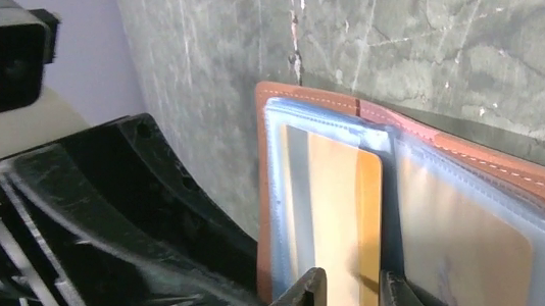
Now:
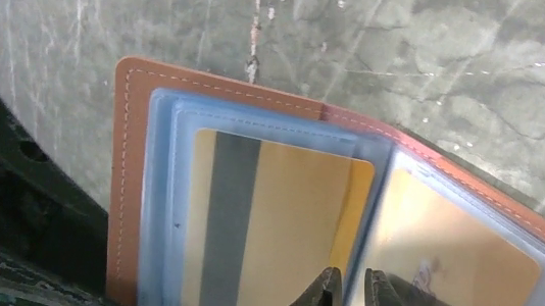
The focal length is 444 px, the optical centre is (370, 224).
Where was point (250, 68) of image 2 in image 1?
[295, 65]
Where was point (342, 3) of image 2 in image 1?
out of view
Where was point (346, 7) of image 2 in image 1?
out of view
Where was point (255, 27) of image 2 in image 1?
[293, 21]
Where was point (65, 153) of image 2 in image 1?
[197, 173]
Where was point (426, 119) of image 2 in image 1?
[447, 84]
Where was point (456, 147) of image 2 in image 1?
[482, 111]
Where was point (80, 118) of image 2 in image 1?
[200, 141]
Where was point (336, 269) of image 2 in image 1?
moved
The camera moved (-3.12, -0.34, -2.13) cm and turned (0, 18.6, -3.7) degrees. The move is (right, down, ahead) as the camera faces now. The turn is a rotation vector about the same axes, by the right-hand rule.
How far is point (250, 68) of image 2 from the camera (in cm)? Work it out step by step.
Match in image 1: (295, 65)
Lens distortion: small
Corrected for the turn = (295, 65) rotated by (0, -18.6, 3.7) degrees = (145, 37)
Shift in x = 145 - 250 = -105 px
Pixels from centre = 145 - 370 = -225 px
Depth = (focal length * move right - pixels from centre * move ahead) / shift = (444 * (-3.12) - (-225) * (-2.13)) / (-105) = (-1385.28 - 479.25) / (-105) = -1864.53 / (-105) = 17.8 cm
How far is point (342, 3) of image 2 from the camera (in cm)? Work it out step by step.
Match in image 1: out of view, so can't triangulate
Estimated depth ~ 14.1 cm
